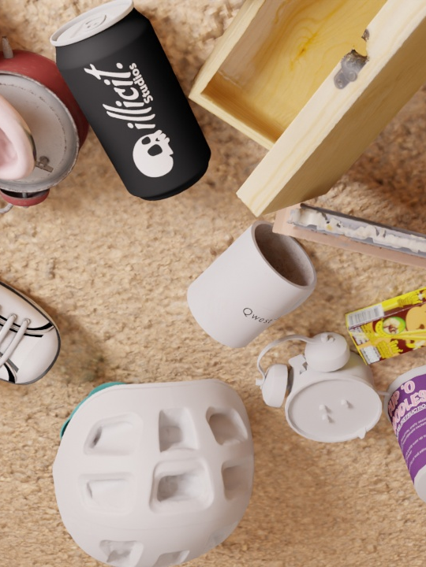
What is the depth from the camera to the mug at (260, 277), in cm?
71.2
